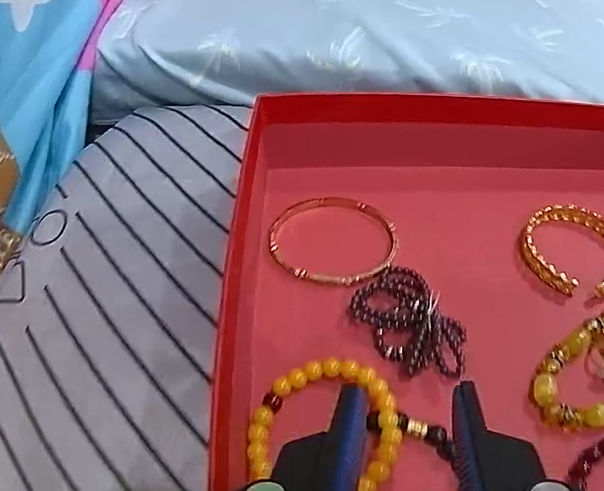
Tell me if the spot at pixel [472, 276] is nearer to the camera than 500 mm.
Yep.
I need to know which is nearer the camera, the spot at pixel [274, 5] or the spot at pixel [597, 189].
The spot at pixel [597, 189].
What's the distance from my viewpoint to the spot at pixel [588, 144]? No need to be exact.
Approx. 262 mm.
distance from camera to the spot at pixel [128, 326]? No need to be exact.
Approx. 226 mm.
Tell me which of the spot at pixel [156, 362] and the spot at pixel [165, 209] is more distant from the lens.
The spot at pixel [165, 209].
